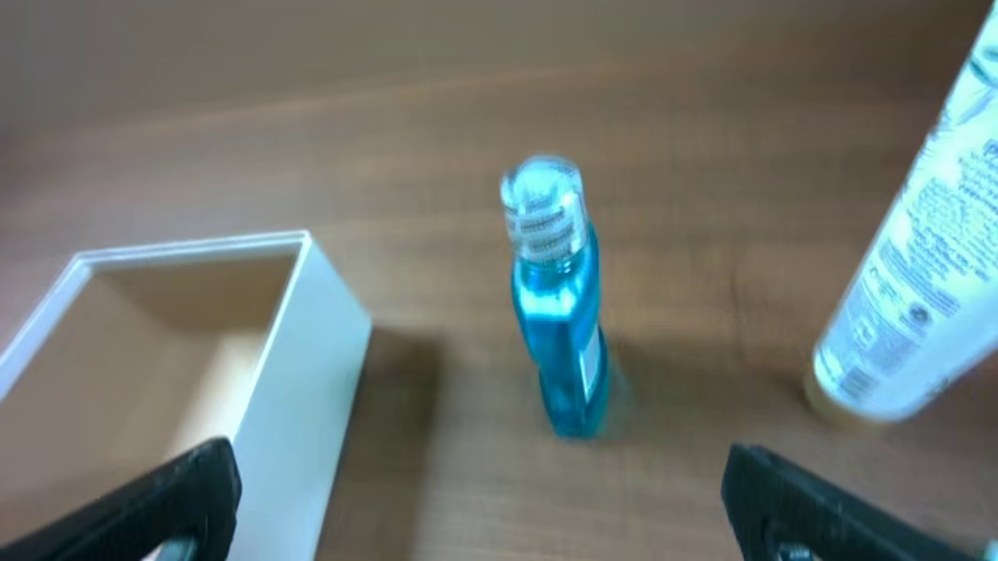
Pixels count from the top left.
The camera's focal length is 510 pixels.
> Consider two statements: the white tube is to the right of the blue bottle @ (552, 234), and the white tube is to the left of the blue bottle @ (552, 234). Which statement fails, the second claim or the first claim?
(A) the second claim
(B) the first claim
A
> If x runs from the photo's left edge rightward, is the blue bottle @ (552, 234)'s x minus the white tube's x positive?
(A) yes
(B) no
B
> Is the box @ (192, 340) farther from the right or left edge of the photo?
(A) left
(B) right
B
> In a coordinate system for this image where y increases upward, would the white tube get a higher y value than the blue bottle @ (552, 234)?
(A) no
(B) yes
A
